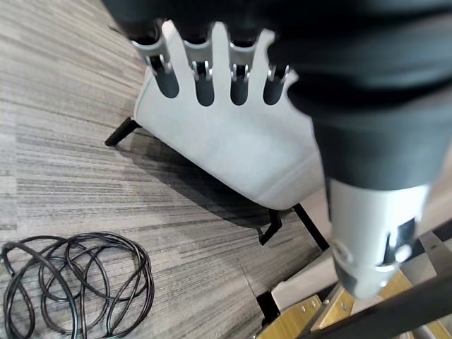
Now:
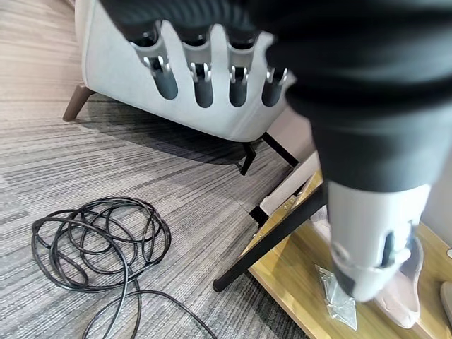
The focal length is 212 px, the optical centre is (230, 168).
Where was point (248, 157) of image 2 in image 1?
[273, 226]
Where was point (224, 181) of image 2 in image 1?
[238, 246]
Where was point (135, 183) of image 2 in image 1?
[142, 224]
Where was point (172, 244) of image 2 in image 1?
[150, 313]
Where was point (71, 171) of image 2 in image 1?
[85, 194]
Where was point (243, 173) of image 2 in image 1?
[262, 242]
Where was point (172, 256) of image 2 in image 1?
[144, 332]
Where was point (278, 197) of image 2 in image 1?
[297, 288]
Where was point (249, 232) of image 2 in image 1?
[250, 325]
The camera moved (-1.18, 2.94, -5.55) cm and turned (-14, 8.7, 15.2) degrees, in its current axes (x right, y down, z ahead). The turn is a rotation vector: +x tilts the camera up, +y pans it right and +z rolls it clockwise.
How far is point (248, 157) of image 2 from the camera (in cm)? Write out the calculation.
Same point in image 1: (273, 226)
Lens distortion: small
With the camera's turn undone = (273, 226) rotated by (14, -8.7, -15.2) degrees = (246, 164)
Disparity in y = 164 - 157 = 7 px, too small to triangulate
Estimated depth ≈ 78.4 cm
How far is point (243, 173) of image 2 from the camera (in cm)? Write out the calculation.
Same point in image 1: (262, 242)
Lens distortion: small
With the camera's turn undone = (262, 242) rotated by (14, -8.7, -15.2) degrees = (240, 181)
Disparity in y = 181 - 173 = 8 px, too small to triangulate
Estimated depth ≈ 79.3 cm
